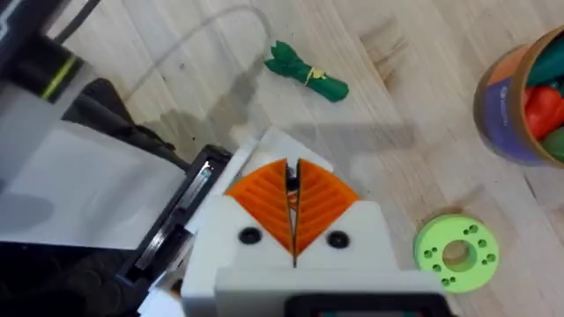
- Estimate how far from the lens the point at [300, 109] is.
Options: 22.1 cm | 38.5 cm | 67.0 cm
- 38.5 cm
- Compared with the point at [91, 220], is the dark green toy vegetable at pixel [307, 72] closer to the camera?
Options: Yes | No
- No
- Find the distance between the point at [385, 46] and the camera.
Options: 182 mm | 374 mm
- 374 mm
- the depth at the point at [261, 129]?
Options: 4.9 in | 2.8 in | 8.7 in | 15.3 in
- 15.3 in
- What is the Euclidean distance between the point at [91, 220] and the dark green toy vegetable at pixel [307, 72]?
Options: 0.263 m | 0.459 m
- 0.263 m
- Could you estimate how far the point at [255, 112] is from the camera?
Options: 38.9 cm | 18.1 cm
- 38.9 cm
